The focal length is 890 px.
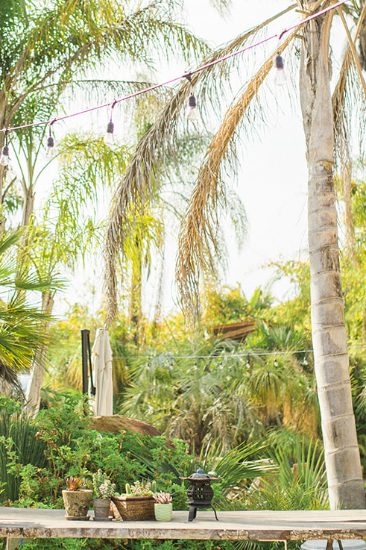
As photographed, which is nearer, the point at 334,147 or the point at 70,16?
the point at 334,147

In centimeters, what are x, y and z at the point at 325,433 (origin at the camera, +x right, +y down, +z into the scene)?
(110, 122, 719)

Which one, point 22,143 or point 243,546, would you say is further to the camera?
point 22,143

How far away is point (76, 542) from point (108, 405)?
8.21 ft

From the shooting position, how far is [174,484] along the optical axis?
6764 mm

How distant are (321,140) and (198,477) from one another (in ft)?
10.7

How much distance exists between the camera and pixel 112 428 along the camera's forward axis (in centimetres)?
787

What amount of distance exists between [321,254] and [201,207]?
46.4 inches

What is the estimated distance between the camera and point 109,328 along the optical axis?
8.55 metres

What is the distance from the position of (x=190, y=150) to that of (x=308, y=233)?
10.3 ft

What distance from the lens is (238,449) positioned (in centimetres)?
779

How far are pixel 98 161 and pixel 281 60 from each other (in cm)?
746

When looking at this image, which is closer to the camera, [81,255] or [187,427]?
[81,255]

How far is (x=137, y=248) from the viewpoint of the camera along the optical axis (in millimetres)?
10001

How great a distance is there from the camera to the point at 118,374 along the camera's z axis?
1878cm

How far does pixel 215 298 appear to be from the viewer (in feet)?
73.7

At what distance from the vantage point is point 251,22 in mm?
7602

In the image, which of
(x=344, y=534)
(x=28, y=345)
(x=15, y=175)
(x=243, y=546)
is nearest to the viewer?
(x=344, y=534)

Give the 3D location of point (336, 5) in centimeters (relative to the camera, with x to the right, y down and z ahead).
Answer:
(115, -202, 664)

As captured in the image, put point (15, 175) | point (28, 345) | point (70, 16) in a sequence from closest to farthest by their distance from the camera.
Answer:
point (28, 345) < point (70, 16) < point (15, 175)

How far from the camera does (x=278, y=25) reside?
769 centimetres

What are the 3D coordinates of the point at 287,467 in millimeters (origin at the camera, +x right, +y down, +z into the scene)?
(833, 1538, 7443)

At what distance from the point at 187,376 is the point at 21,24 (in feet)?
28.9
